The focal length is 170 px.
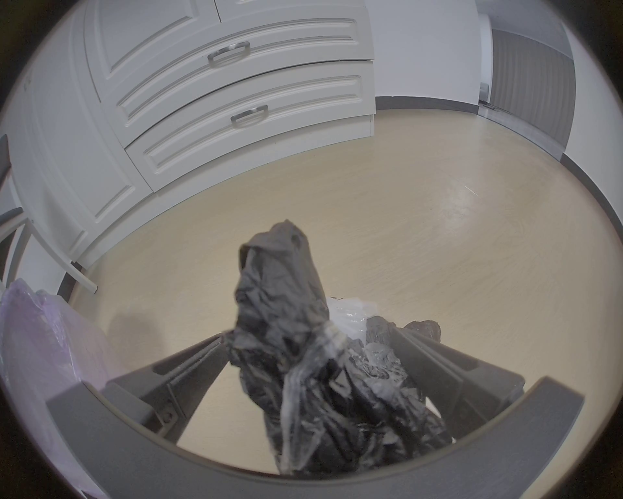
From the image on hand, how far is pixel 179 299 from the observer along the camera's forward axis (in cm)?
23.8

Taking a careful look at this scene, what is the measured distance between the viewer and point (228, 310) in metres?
0.21

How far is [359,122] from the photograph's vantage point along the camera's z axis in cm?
47.6

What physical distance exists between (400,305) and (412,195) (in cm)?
22.4

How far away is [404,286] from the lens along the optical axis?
18.8 centimetres

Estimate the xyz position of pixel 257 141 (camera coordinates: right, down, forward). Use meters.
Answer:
(-0.166, -0.330, 0.445)

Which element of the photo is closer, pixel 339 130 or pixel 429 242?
pixel 429 242

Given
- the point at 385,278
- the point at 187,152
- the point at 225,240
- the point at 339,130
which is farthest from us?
the point at 339,130

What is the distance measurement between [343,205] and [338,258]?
0.384 ft

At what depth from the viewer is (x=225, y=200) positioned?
414 mm

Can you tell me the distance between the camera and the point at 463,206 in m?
0.25

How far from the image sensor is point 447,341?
0.14 metres

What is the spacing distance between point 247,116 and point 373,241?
1.546 ft

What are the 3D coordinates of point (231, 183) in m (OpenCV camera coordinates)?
(-0.251, -0.207, 0.477)

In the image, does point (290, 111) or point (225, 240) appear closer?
point (225, 240)

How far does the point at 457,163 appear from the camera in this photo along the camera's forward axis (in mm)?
347

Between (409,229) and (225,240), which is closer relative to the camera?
(409,229)

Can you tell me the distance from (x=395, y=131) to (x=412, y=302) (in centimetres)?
70.6

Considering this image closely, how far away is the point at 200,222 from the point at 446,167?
2.143 ft

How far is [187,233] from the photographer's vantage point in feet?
1.18

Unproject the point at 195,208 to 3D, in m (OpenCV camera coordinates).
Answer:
(-0.347, -0.123, 0.434)

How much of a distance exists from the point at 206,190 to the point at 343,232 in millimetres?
500

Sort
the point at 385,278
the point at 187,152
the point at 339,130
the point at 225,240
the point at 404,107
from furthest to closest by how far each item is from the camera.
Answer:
the point at 404,107 > the point at 339,130 > the point at 187,152 > the point at 225,240 > the point at 385,278
